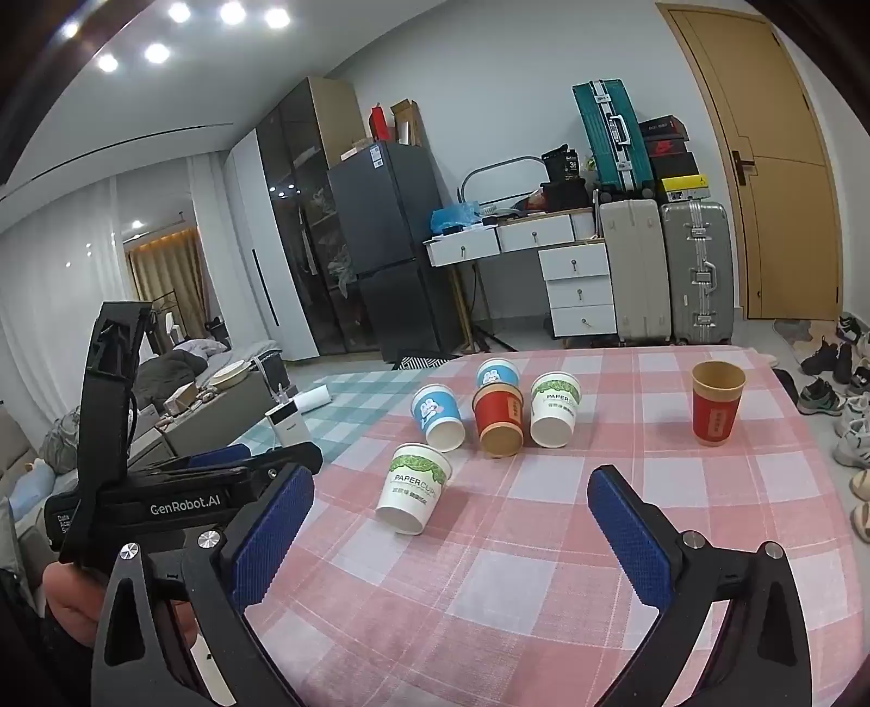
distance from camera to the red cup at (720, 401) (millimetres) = 275
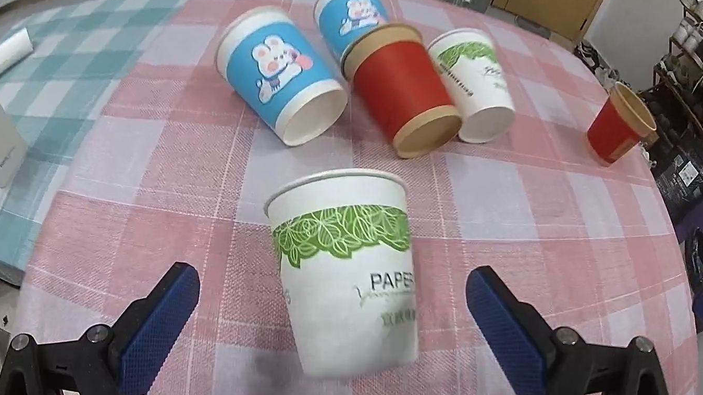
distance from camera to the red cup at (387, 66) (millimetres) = 216
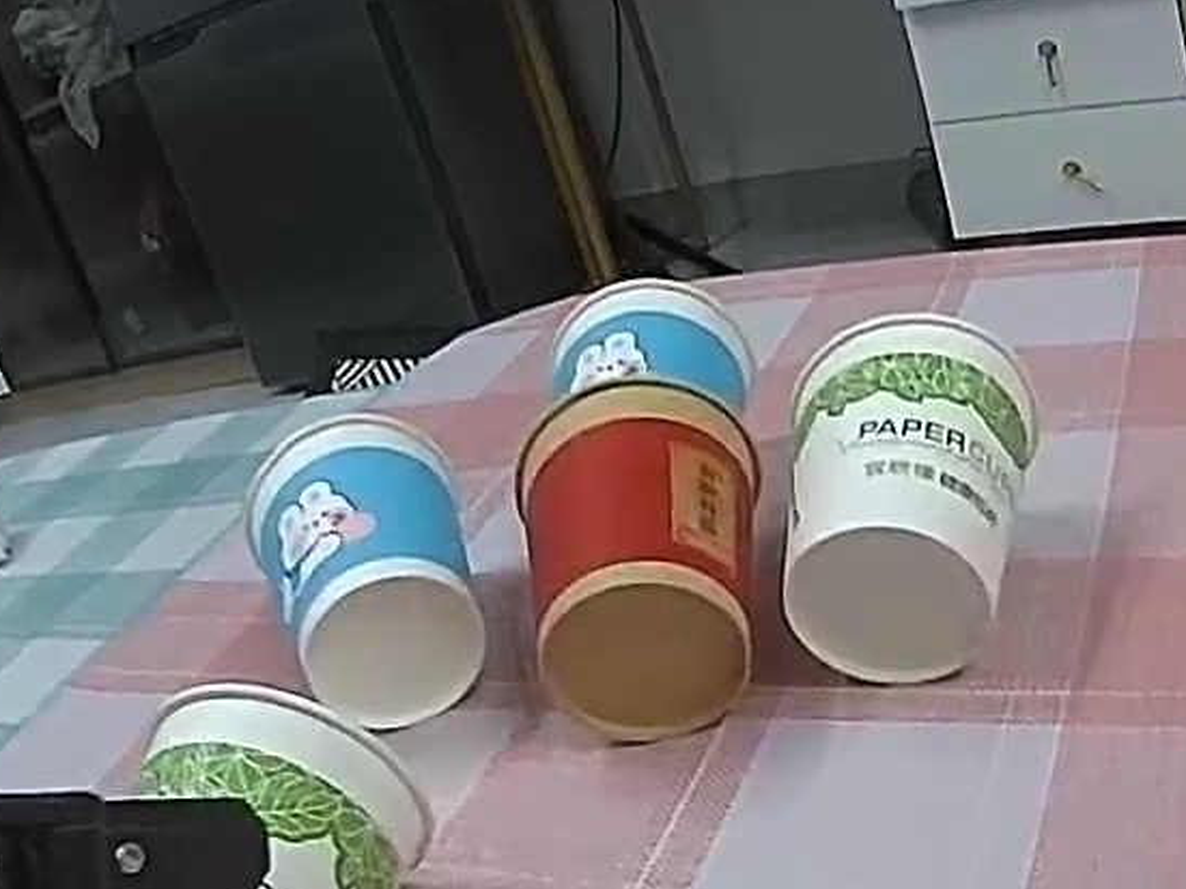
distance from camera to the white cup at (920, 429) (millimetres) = 330
